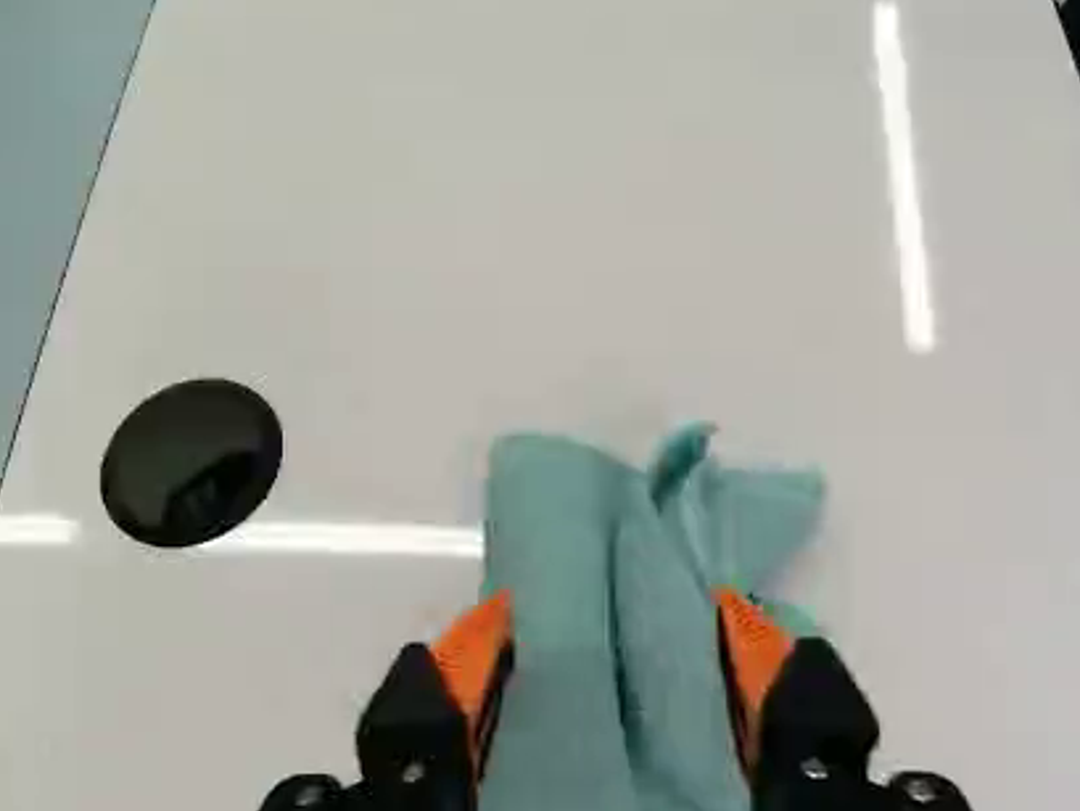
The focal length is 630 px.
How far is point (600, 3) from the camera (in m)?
0.405
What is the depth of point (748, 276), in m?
0.341
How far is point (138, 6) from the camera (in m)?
1.500
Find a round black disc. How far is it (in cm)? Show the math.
Position in the image: (194, 466)
Endpoints: (101, 463), (281, 463)
Span in the image = 281 − 101 = 180 px
True span ≈ 9.0 cm
Depth = focal length × true span / span in the image = 630 × 9.0 / 180 = 31.5 cm
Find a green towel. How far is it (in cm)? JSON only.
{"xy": [595, 667], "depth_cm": 23.5}
